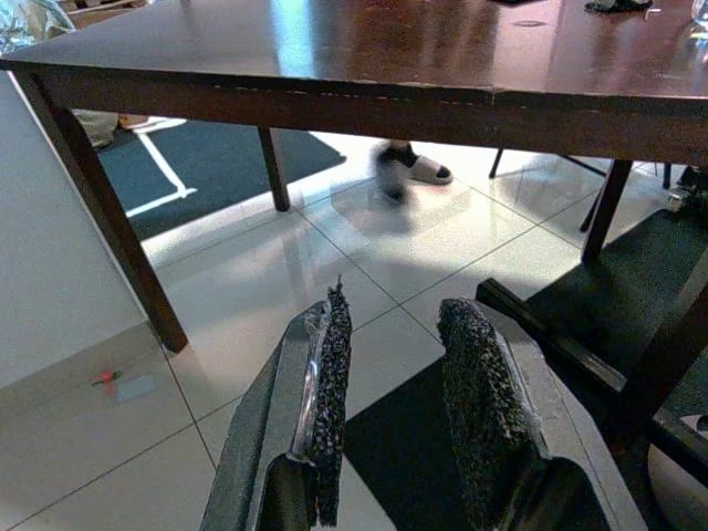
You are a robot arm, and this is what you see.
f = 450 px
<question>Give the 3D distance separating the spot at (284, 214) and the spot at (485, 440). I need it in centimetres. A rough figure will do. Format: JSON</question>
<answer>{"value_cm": 136}</answer>
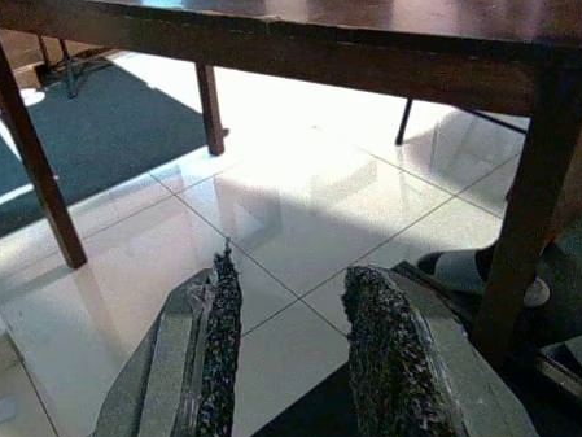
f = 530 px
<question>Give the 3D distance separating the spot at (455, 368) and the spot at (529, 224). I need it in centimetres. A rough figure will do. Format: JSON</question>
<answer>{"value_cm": 49}</answer>
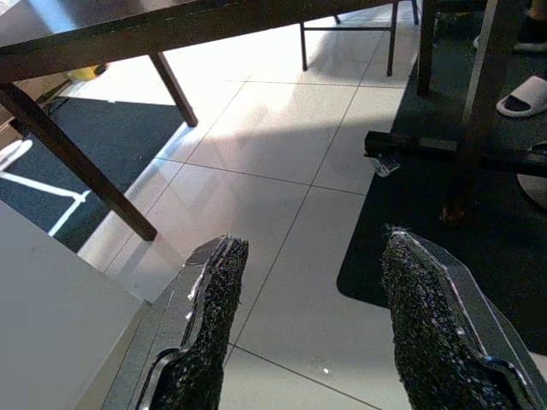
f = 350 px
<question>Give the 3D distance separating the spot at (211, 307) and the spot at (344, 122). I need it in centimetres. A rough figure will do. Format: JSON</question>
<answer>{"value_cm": 120}</answer>
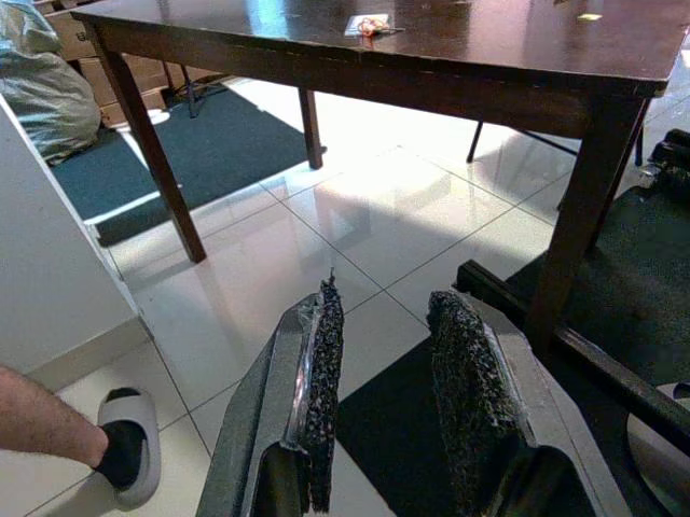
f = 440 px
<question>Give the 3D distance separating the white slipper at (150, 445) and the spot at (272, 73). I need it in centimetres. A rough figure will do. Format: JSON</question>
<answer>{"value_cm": 73}</answer>
